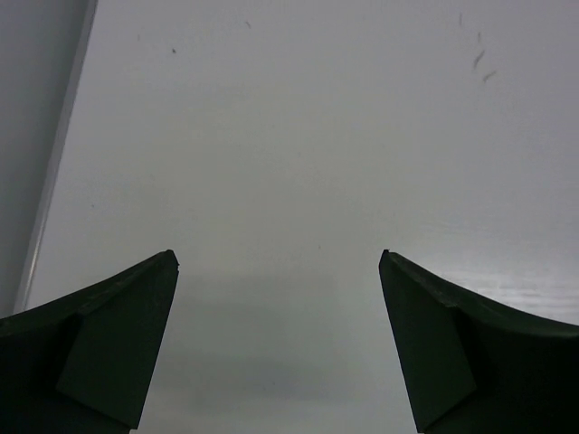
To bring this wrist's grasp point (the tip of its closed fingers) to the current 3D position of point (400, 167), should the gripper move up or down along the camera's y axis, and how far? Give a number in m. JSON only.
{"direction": "up", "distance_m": 0.056}

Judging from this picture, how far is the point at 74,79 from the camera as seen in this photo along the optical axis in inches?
13.02

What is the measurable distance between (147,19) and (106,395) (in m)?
0.347

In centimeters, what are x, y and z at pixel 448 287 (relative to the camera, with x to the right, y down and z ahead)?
(4.5, 2.0, 10.2)

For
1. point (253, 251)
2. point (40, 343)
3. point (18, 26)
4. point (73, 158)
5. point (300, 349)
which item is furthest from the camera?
point (18, 26)

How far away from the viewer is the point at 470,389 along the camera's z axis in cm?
7.7

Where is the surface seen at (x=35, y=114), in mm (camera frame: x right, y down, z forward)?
(-265, -106, 361)

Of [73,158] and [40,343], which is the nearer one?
[40,343]

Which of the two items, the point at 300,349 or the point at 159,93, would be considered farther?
the point at 159,93

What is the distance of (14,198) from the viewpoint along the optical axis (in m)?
0.327

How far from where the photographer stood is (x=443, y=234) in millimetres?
252

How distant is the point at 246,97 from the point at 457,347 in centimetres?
26.5

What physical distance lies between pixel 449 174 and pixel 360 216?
7.3 cm

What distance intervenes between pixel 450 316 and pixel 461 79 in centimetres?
25.4

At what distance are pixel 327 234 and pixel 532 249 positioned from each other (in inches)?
5.58

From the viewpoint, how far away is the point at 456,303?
0.090 m

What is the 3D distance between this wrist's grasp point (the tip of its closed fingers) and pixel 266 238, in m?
0.119

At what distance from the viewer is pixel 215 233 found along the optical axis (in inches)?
10.75

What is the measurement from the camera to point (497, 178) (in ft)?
0.843

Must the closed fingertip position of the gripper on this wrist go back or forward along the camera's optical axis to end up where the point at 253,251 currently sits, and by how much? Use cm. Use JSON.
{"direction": "forward", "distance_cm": 11.7}

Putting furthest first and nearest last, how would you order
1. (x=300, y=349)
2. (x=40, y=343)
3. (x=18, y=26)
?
(x=18, y=26) → (x=300, y=349) → (x=40, y=343)

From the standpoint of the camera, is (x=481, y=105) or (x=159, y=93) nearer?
(x=481, y=105)

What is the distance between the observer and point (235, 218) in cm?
27.4

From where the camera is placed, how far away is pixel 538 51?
0.277m

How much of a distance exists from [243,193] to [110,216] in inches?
4.42

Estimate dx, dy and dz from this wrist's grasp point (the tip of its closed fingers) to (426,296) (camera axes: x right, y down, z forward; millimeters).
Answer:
(45, 4, -49)

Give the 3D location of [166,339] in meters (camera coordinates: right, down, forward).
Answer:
(-0.092, 0.090, 0.259)
